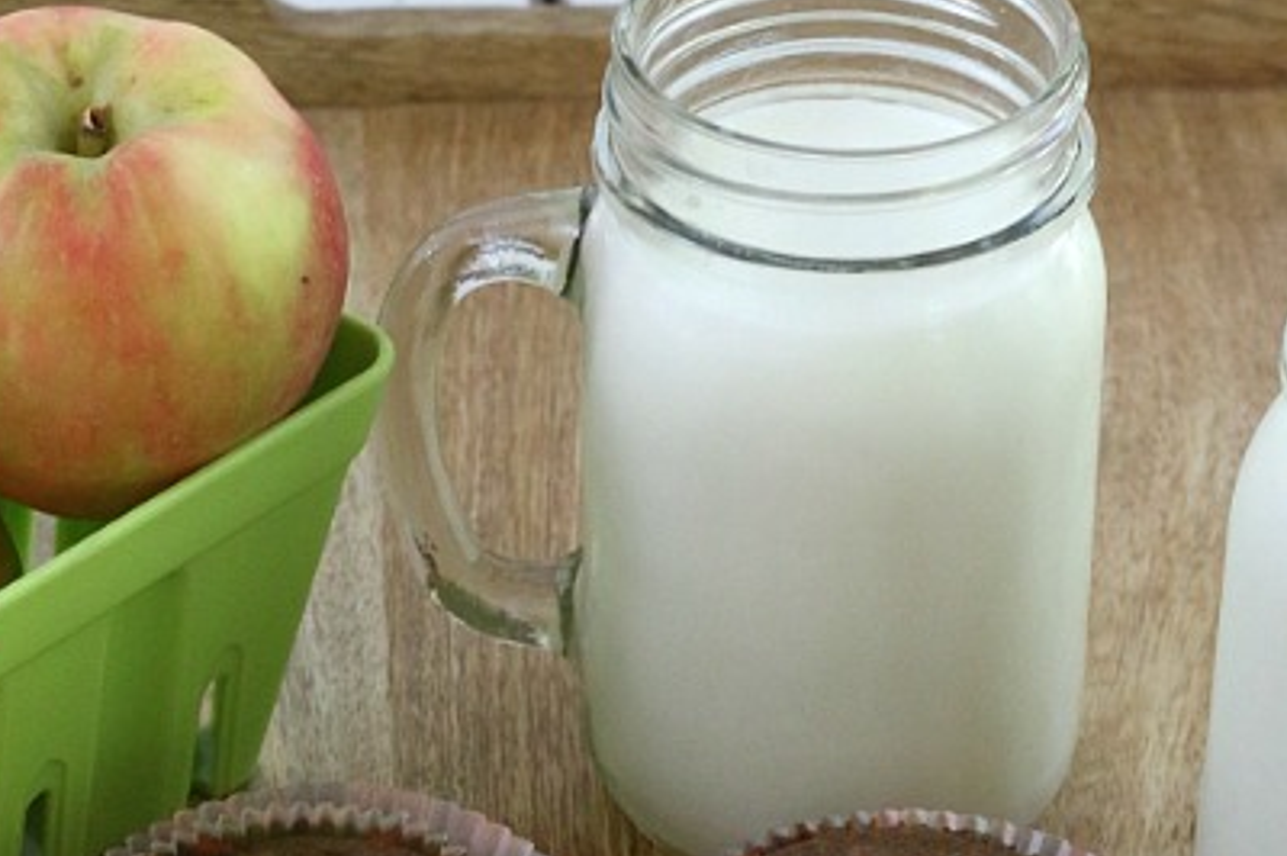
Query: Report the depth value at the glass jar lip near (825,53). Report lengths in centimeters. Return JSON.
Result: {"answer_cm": 70.4}
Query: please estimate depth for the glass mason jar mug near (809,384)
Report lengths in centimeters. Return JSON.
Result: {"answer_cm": 67.0}
